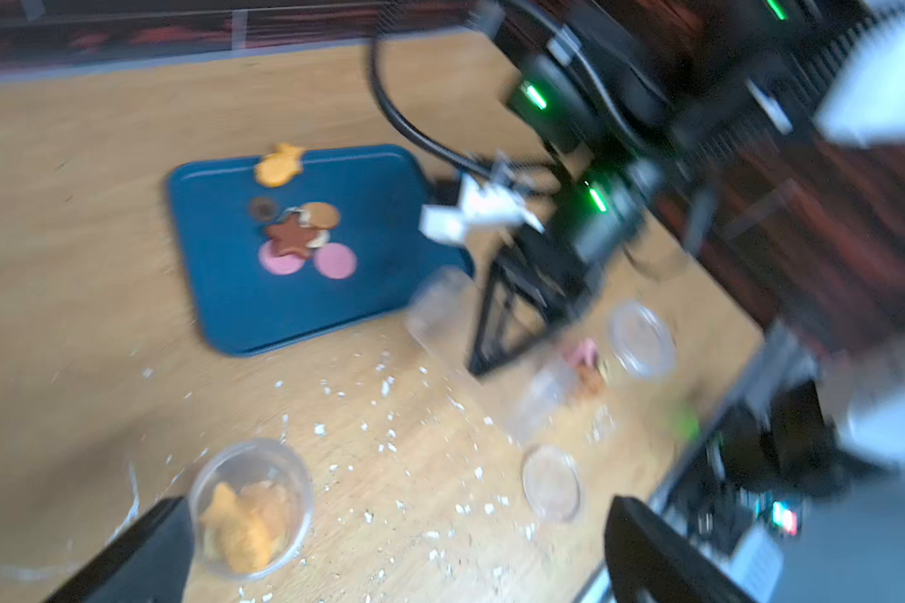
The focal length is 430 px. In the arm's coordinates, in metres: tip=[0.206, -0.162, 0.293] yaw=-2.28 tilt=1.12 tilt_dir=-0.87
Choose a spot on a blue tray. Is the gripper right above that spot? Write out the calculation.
Blue tray: pixel (262, 312)
Where the gripper would land: (276, 583)
Gap right in the image ≈ -0.043 m
Gap up in the image ≈ 0.204 m
Image right, in the arm's axes = (cos(yaw), sin(yaw)) = (cos(-2.28), sin(-2.28)) = (-0.651, -0.759)
Image up, in the arm's axes = (-sin(yaw), cos(yaw)) = (0.759, -0.651)
Move = gap right · image right + gap up · image up = -0.043 · (-0.651, -0.759) + 0.204 · (0.759, -0.651) = (0.183, -0.100) m
New position = tip + move = (0.206, -0.162) + (0.183, -0.100) = (0.389, -0.262) m
Distance to move = √(0.183² + (-0.100)²) = 0.209 m
Lined up (within 0.02 m)? 0.209 ≥ 0.02, so no
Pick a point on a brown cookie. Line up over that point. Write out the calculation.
Brown cookie: pixel (288, 234)
Where the gripper would land: (276, 583)
Gap right in the image ≈ -0.032 m, after correcting for the viewing angle (in raw pixels, the point is right of the landing spot)
Gap up in the image ≈ 0.283 m
Image right, in the arm's axes = (cos(yaw), sin(yaw)) = (cos(-2.28), sin(-2.28)) = (-0.651, -0.759)
Image up, in the arm's axes = (-sin(yaw), cos(yaw)) = (0.759, -0.651)
Move = gap right · image right + gap up · image up = -0.032 · (-0.651, -0.759) + 0.283 · (0.759, -0.651) = (0.236, -0.160) m
New position = tip + move = (0.206, -0.162) + (0.236, -0.160) = (0.442, -0.322) m
Distance to move = √(0.236² + (-0.160)²) = 0.285 m
Lined up already (within 0.02 m)? 0.285 ≥ 0.02, so no
